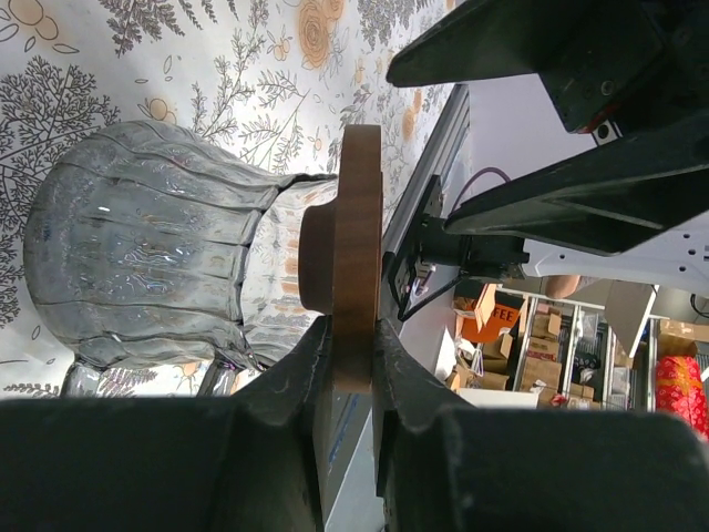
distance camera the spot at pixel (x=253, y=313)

about 14.5 centimeters

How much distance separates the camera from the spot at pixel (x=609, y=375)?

about 371.4 centimeters

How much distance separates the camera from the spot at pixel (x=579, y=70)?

about 18.4 centimeters

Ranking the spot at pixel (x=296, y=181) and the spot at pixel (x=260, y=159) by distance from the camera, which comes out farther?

the spot at pixel (x=260, y=159)

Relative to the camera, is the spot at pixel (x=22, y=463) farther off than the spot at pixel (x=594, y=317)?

nope

